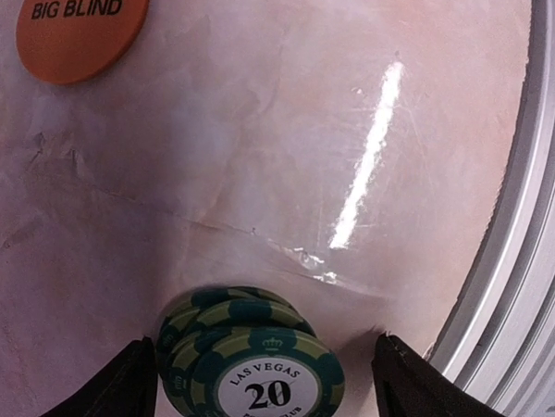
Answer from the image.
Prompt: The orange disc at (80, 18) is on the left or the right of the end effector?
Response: Left

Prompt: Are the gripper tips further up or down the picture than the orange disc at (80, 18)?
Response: Down

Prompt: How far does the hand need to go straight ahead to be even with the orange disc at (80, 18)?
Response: 3.3 cm

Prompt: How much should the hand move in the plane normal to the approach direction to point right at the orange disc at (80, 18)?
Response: Left 5.6 cm and up 10.0 cm

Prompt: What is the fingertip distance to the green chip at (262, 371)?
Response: 2.4 cm

